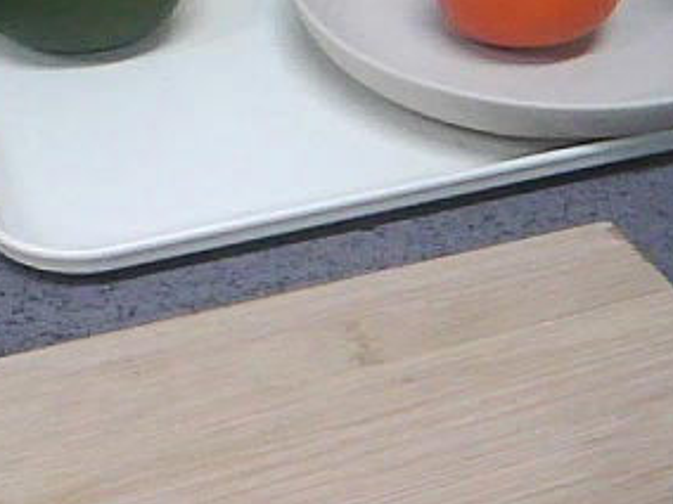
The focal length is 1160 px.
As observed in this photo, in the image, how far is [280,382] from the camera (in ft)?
0.992

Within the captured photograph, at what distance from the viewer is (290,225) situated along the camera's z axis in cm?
36.0

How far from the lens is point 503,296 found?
335 millimetres

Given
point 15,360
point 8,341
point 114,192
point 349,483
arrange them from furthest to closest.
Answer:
point 114,192 → point 8,341 → point 15,360 → point 349,483

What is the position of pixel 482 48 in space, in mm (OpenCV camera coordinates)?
(57, -80, 462)

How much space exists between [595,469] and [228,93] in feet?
0.676

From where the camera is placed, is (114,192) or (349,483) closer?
(349,483)

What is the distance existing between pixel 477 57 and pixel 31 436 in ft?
0.814

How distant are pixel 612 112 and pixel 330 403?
157 mm

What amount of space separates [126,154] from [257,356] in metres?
0.115

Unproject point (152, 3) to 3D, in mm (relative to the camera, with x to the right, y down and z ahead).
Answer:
(-66, -90, 424)

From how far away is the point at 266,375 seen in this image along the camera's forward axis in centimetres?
30.4

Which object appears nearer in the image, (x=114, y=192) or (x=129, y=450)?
(x=129, y=450)

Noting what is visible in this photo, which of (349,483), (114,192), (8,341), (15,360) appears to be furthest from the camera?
(114,192)

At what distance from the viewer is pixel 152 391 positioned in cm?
29.6

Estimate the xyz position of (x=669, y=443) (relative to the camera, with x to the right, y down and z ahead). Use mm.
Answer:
(84, 49, 297)

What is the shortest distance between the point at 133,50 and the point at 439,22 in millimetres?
124

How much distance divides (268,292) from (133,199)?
0.058 metres

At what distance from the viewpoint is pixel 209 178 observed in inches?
15.23

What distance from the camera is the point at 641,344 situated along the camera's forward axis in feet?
1.063

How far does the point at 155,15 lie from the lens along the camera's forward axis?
43.0 cm

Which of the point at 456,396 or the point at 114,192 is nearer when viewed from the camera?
the point at 456,396

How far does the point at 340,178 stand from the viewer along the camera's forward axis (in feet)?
1.286
